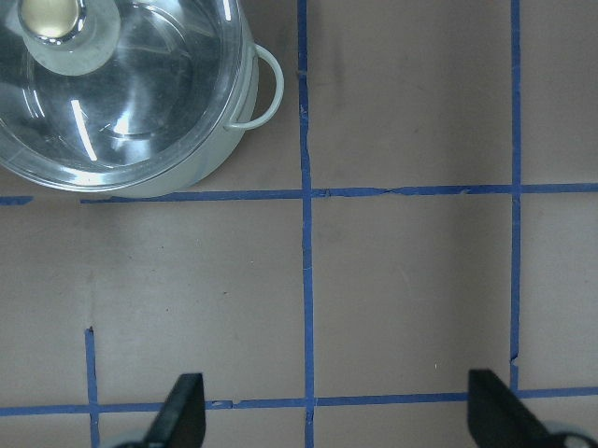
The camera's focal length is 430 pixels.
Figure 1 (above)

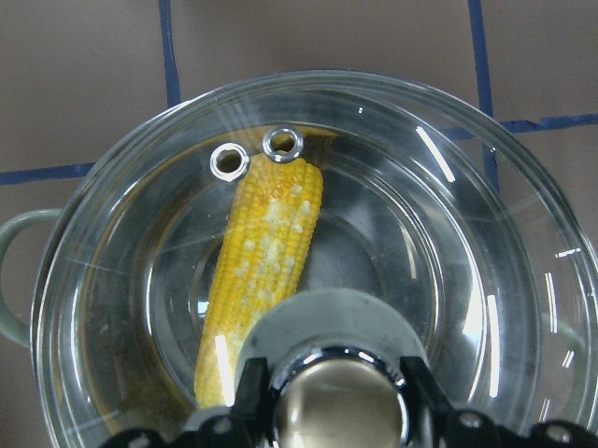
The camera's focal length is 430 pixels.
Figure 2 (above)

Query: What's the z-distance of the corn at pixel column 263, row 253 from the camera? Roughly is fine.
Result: around 24 centimeters
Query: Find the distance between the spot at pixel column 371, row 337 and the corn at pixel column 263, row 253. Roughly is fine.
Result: around 11 centimeters
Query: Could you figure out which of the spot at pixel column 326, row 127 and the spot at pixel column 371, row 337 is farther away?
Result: the spot at pixel column 326, row 127
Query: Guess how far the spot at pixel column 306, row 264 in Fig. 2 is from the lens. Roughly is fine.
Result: around 28 centimeters
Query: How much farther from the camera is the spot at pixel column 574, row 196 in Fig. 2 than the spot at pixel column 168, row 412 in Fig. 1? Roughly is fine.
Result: 22 centimeters
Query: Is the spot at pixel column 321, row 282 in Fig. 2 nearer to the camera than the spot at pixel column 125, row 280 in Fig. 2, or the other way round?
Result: the spot at pixel column 125, row 280 in Fig. 2
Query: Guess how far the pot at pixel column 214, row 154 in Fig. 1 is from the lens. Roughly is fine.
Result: around 39 centimeters
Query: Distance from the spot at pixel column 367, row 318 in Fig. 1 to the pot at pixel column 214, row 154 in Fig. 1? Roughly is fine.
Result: around 25 centimeters
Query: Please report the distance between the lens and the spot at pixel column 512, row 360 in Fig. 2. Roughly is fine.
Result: around 22 centimeters
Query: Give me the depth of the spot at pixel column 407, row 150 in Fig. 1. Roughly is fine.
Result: around 48 centimeters
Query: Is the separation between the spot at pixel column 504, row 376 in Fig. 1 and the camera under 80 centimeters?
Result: yes
